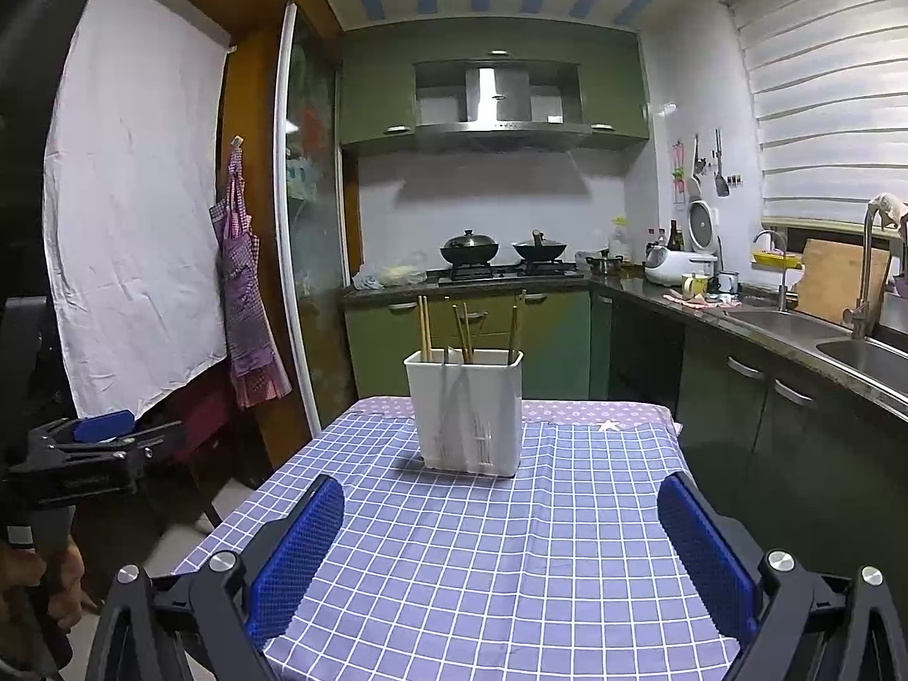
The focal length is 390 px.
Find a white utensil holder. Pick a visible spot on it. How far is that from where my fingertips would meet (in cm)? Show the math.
Where the fingertips would meet: pixel (498, 479), depth ≈ 12.9 cm
White utensil holder: pixel (466, 407), depth ≈ 48.1 cm
Ahead = object depth − fingertip depth = 48.1 − 12.9 = 35.2 cm
Right of the fingertips ≈ -3.7 cm
Down from the fingertips ≈ 0.7 cm
Straight-line distance = √(ahead² + right² + down²) = √(35.2² + (-3.7)² + 0.7²) = 35.4 cm
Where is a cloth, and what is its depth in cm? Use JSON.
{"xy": [532, 609], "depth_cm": 30.3}
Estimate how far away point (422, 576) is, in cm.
34.6
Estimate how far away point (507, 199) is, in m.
2.272
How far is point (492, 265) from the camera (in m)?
2.395
